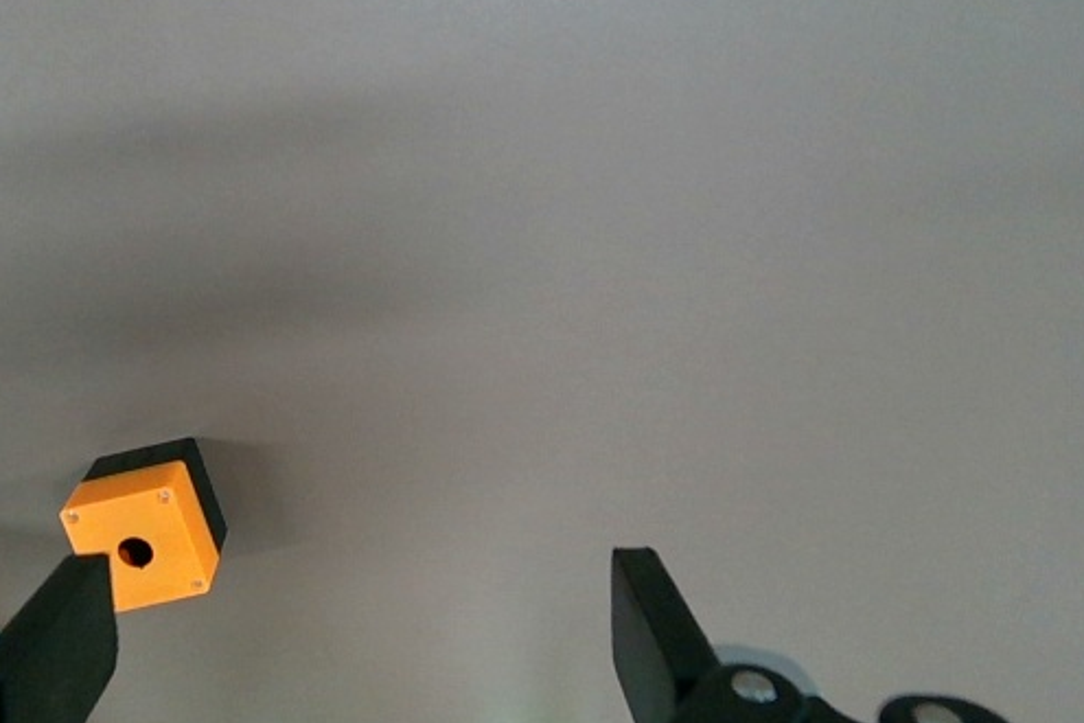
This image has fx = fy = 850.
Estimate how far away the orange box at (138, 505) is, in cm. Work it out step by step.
True size ≈ 9.7 cm
Edges: (125, 452), (162, 600)
Size in pixels = √((162 − 125)² + (600 − 452)²) = 153 px
Depth = focal length × true size / size in pixels = 850 × 9.7 / 153 = 53.9 cm
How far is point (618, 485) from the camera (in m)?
0.579
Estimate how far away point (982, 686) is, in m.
0.634
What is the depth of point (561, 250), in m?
0.531
